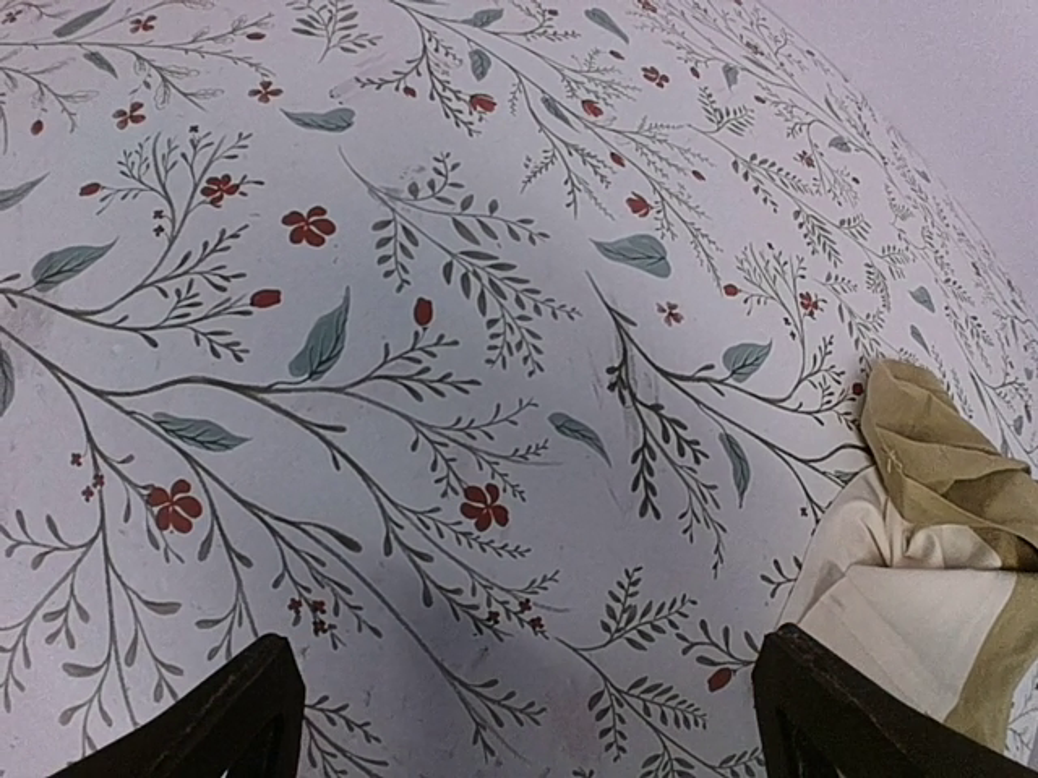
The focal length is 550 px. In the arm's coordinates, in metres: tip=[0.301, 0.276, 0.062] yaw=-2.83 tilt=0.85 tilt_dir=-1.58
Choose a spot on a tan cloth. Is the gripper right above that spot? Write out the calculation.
Tan cloth: pixel (941, 535)
Going straight down, the gripper lands at: (464, 640)
Gap right in the picture ≈ 0.205 m
Gap up in the picture ≈ 0.016 m
Picture right, in the arm's axes = (cos(yaw), sin(yaw)) = (cos(-2.83), sin(-2.83)) = (-0.952, -0.307)
Picture up, in the arm's axes = (-sin(yaw), cos(yaw)) = (0.307, -0.952)
Move = gap right × picture right + gap up × picture up = 0.205 × (-0.952, -0.307) + 0.016 × (0.307, -0.952) = (-0.190, -0.078) m
Target = tip + move = (0.301, 0.276) + (-0.190, -0.078) = (0.111, 0.198) m
Length of the move = √((-0.190)² + (-0.078)²) = 0.205 m
Lined up (within 0.02 m)? 0.205 ≥ 0.02, so no
